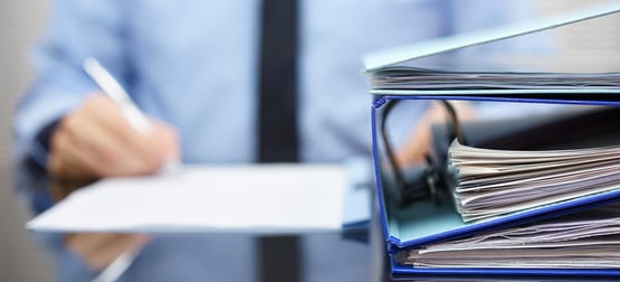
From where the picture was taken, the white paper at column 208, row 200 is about 0.846 m away.
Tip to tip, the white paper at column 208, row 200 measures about 0.261 m.
